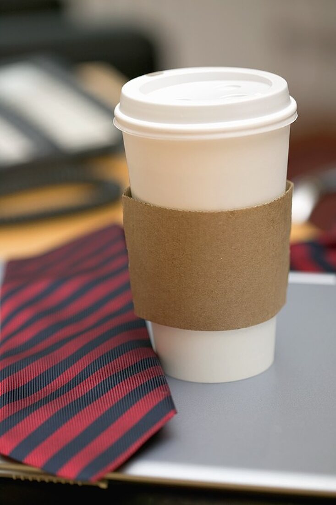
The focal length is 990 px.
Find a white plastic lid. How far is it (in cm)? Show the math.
Location: (205, 103)
Edge pixels: (115, 107), (294, 100)
Apparent size = √((294 − 115)² + (107 − 100)²) = 179 px
Actual size ≈ 8.7 cm
Distance = focal length × actual size / apparent size = 990 × 8.7 / 179 = 48.1 cm
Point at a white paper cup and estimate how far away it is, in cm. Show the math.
Location: (207, 173)
Edge pixels: (202, 67), (218, 380)
Apparent size = √((218 − 202)² + (380 − 67)²) = 313 px
Actual size ≈ 15.7 cm
Distance = focal length × actual size / apparent size = 990 × 15.7 / 313 = 49.7 cm
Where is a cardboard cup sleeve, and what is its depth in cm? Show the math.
Location: (208, 263)
Edge pixels: (129, 263), (289, 263)
Apparent size = 289 − 129 = 160 px
Actual size ≈ 8.3 cm
Distance = focal length × actual size / apparent size = 990 × 8.3 / 160 = 51.4 cm
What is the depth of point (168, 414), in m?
0.489
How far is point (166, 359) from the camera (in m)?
0.547
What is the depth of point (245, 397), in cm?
52.0
